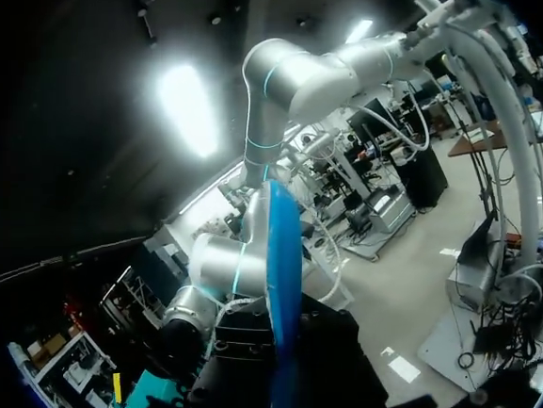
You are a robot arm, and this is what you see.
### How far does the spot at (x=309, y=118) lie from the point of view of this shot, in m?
around 0.312 m

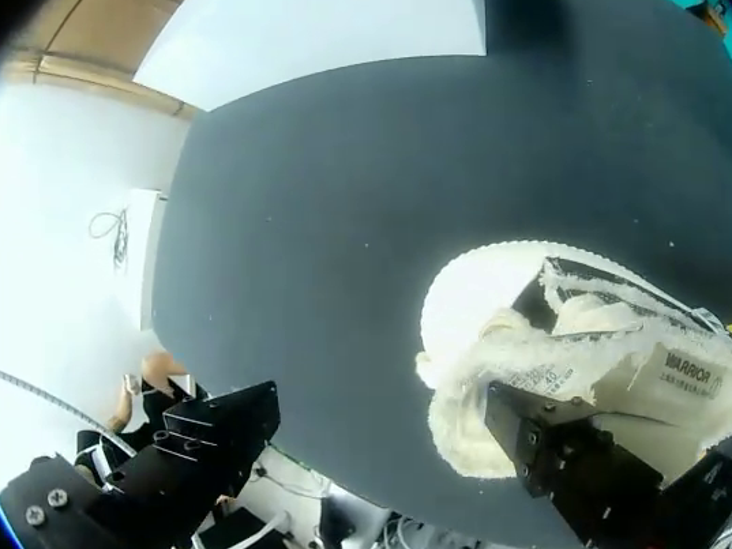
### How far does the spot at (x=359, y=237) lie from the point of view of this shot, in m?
around 0.213 m

